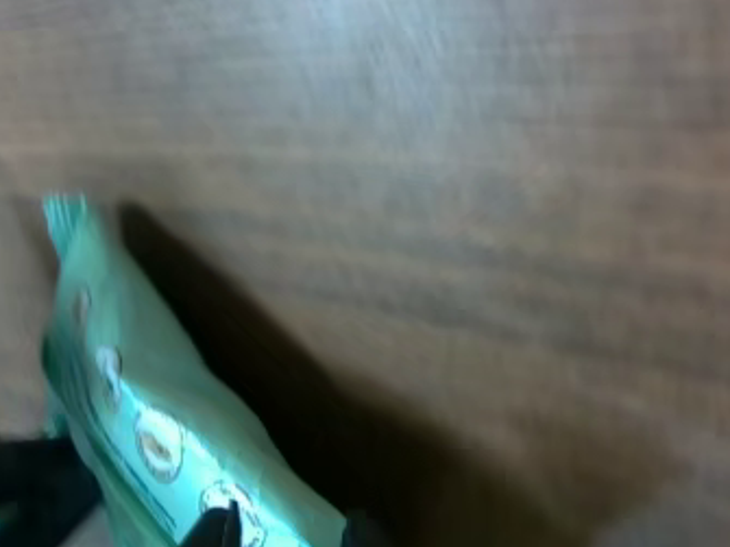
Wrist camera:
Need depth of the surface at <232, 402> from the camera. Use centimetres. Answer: 12.9 centimetres
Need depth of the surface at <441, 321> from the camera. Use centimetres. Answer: 11.8 centimetres
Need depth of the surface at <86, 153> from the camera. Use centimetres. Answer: 16.1 centimetres
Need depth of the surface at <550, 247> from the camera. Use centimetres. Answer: 10.5 centimetres
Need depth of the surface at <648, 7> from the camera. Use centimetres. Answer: 9.0 centimetres
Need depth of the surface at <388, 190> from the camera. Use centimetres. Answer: 11.7 centimetres
